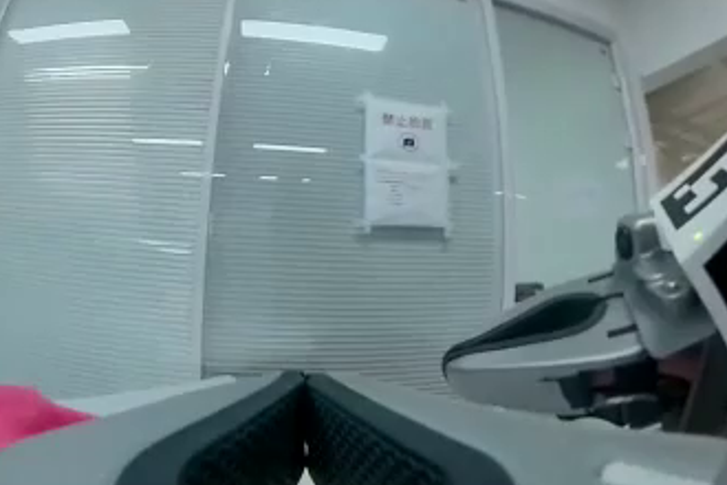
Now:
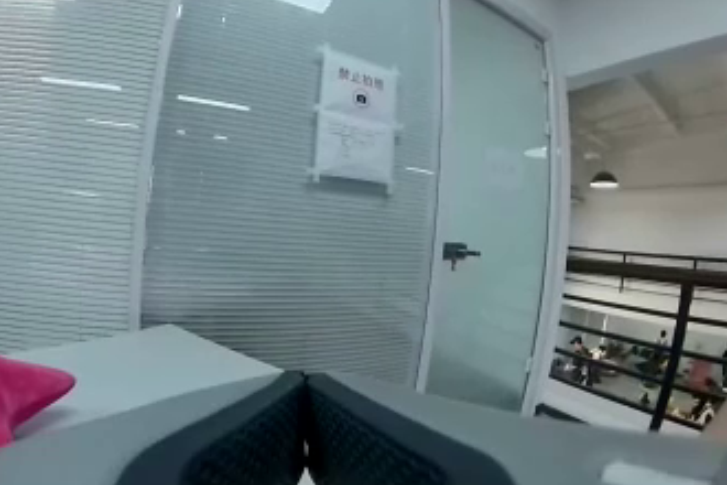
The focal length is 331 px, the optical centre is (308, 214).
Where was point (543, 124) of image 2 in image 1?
[621, 134]
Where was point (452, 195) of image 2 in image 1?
[520, 230]
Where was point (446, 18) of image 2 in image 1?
[493, 41]
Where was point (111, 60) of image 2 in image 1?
[167, 132]
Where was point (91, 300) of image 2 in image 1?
[158, 348]
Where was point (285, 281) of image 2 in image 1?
[340, 331]
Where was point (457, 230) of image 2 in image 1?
[528, 269]
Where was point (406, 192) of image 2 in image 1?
[467, 233]
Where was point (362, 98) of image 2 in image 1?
[409, 141]
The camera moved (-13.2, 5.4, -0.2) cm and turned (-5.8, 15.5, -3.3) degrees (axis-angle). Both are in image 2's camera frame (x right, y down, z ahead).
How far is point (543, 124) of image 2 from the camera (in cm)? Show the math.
Match in image 1: (621, 134)
Lens distortion: too large to triangulate
Depth by eye ~ 172.3 cm
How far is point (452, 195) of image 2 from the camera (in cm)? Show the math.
Match in image 1: (520, 230)
Lens distortion: too large to triangulate
Depth by eye ~ 141.1 cm
